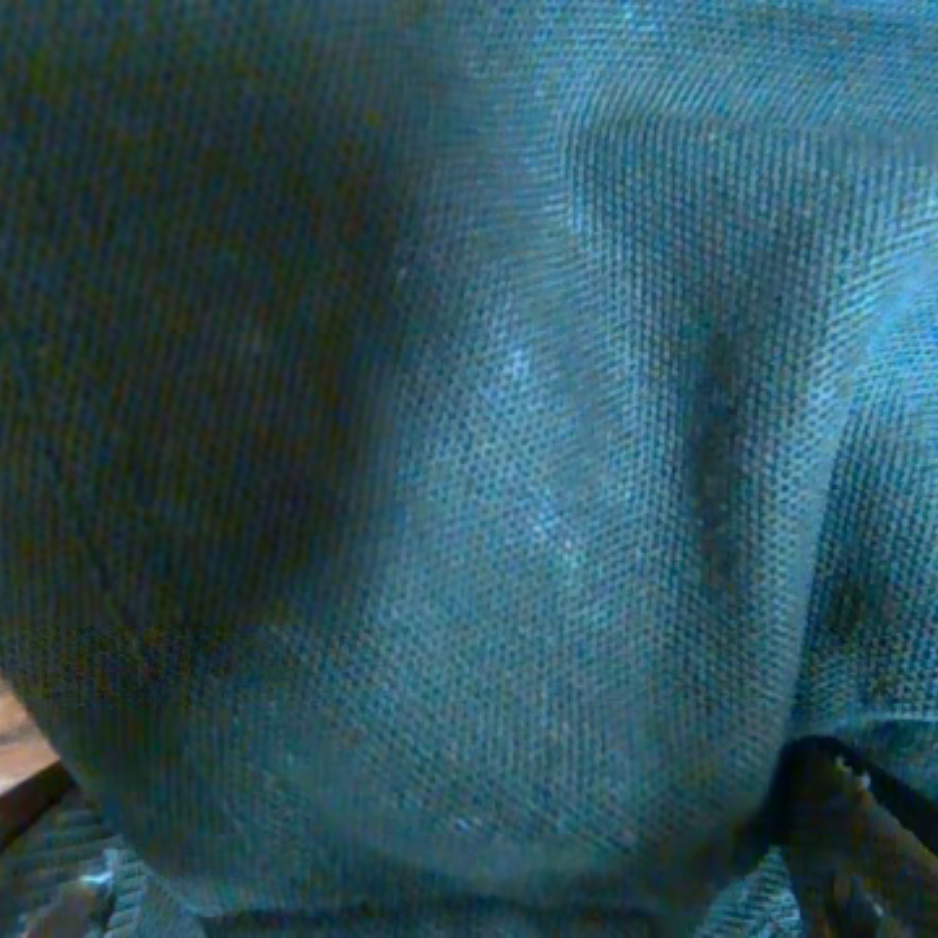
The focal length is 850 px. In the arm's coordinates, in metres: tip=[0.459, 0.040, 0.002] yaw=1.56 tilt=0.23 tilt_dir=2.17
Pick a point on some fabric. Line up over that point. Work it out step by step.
Fabric: at (543, 399)
Going straight down, the gripper lands at: (471, 770)
Offset right in the picture ≈ 0.005 m
Offset up in the picture ≈ 0.044 m
Picture right, in the arm's axes = (cos(yaw), sin(yaw)) = (cos(1.56), sin(1.56)) = (0.011, 1.000)
Picture up, in the arm's axes = (-sin(yaw), cos(yaw)) = (-1.000, 0.011)
Move = offset right · picture right + offset up · picture up = 0.005 · (0.011, 1.000) + 0.044 · (-1.000, 0.011) = (-0.044, 0.005) m
New position = tip + move = (0.459, 0.040) + (-0.044, 0.005) = (0.415, 0.045) m
Length of the move = √((-0.044)² + 0.005²) = 0.044 m
Lined up before moving (within 0.02 m)? 0.044 ≥ 0.02, so no
